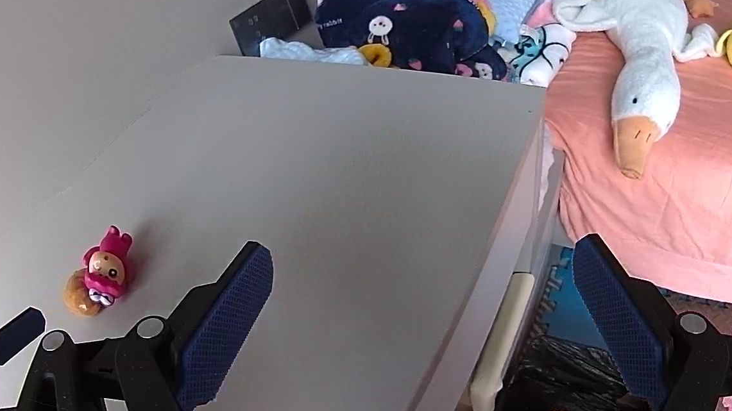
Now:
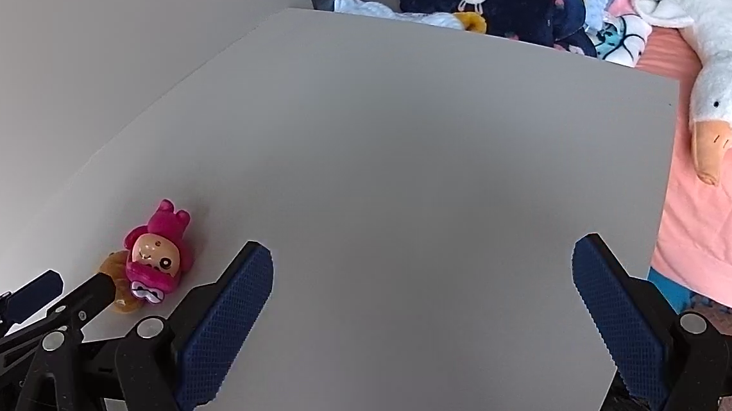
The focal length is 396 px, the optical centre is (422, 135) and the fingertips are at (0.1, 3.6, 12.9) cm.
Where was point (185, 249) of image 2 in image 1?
[129, 263]
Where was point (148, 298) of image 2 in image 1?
[102, 302]
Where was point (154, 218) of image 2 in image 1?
[104, 240]
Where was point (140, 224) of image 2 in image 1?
[94, 245]
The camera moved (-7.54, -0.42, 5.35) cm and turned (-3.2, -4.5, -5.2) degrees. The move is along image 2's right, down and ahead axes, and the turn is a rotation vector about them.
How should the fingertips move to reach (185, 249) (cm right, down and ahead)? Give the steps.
Same point in image 1: (129, 263)
Lens distortion: too large to triangulate
Estimated depth: about 21.4 cm
Right of the camera: about -15.2 cm
Down from the camera: about 7.3 cm
Offset = (right, down, depth) - fingertips = (-15.2, 7.3, 21.4) - (0.1, 3.6, 12.9) = (-15.3, 3.7, 8.5) cm
Between the fingers? no
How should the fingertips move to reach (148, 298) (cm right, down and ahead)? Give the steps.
Same point in image 1: (102, 302)
Lens distortion: too large to triangulate
Estimated depth: about 18.1 cm
Right of the camera: about -16.6 cm
Down from the camera: about 9.8 cm
Offset = (right, down, depth) - fingertips = (-16.6, 9.8, 18.1) - (0.1, 3.6, 12.9) = (-16.7, 6.2, 5.2) cm
Between the fingers? no
